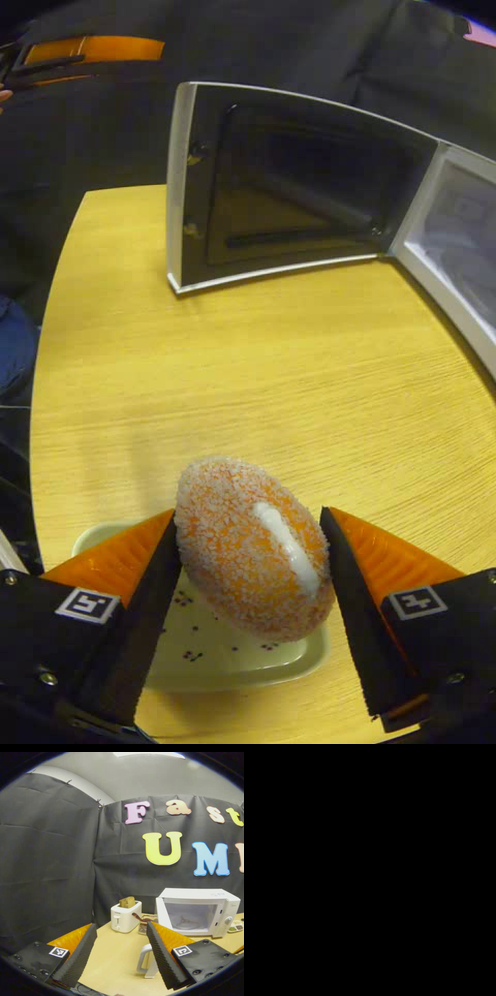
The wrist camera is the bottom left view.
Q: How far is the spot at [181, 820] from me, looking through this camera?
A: 78.9cm.
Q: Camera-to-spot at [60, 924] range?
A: 64.7cm.
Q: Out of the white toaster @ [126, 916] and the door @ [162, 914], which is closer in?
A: The door.
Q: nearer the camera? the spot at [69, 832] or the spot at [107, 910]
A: The spot at [69, 832].
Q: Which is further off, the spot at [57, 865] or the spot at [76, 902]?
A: The spot at [76, 902].
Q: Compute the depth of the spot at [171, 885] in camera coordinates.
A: 82.5cm.
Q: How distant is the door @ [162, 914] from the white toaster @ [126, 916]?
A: 29.4cm.
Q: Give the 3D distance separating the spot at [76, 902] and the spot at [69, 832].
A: 67.4cm.
